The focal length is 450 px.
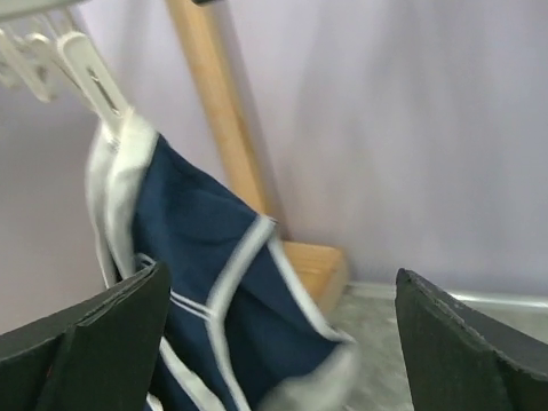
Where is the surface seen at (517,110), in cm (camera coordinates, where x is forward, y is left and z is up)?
(47.8, -26.7, 10.4)

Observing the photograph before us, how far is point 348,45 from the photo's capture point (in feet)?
1.675

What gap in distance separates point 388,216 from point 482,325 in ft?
1.774

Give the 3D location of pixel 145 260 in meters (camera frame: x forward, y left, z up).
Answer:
(0.258, 0.073, -0.031)

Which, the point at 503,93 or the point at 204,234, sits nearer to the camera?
the point at 204,234

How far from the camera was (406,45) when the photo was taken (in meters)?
0.483

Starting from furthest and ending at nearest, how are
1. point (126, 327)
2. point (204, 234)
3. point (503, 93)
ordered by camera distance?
point (503, 93)
point (204, 234)
point (126, 327)

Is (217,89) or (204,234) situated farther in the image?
(217,89)

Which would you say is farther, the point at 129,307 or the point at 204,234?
the point at 204,234

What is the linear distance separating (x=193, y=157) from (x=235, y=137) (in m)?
0.139

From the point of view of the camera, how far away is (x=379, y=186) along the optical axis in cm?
59.9

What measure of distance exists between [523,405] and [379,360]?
512 millimetres

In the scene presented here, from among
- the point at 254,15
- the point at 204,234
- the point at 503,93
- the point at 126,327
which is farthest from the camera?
the point at 254,15

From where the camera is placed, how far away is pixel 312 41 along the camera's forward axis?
52.5 centimetres

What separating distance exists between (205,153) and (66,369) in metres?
0.616

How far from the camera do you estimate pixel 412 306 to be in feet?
0.412

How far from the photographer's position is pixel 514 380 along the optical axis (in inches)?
2.53

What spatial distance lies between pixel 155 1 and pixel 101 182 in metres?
0.423

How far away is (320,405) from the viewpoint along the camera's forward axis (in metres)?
0.300

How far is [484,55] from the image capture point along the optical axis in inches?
18.06

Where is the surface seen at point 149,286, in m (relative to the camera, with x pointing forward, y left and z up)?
(0.131, 0.036, -0.024)

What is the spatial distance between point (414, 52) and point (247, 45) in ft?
0.662

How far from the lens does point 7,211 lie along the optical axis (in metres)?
0.547
